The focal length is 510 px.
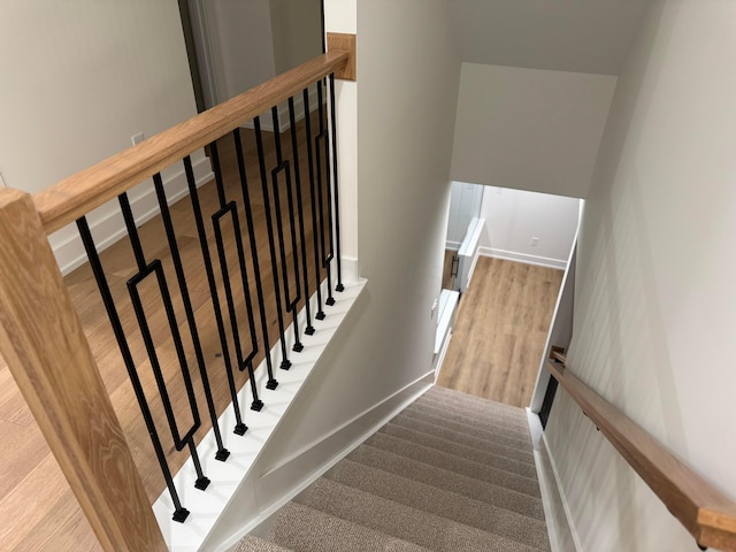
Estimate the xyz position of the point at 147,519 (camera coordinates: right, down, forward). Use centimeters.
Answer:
(-51, 56, 119)

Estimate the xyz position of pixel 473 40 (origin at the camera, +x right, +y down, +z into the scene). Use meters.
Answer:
(0.66, -1.48, 3.23)

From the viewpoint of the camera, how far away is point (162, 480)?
1.54 meters

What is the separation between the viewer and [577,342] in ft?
9.45

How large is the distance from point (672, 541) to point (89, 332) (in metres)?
2.05

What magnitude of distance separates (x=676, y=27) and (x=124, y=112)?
2.44m

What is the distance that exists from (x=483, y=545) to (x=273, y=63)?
350cm

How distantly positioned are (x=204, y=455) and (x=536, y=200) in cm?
662

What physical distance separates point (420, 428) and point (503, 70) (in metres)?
2.56

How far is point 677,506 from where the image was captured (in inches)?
41.1

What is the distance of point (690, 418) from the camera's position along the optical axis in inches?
50.2

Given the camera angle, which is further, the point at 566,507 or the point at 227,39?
the point at 227,39

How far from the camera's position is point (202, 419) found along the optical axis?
5.63ft

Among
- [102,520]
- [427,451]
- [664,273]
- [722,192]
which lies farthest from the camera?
[427,451]

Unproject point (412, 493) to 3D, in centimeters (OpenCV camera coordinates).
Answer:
(21, 102, 240)

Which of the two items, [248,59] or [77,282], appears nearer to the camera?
[77,282]

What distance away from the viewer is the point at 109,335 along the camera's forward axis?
6.66 feet

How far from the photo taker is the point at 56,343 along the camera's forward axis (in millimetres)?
861

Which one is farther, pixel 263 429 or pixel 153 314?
pixel 153 314

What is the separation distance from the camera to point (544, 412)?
448cm

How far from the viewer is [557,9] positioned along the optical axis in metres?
2.75

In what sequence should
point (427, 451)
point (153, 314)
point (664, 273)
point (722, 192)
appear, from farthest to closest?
1. point (427, 451)
2. point (153, 314)
3. point (664, 273)
4. point (722, 192)

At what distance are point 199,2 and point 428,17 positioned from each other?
1.95 m
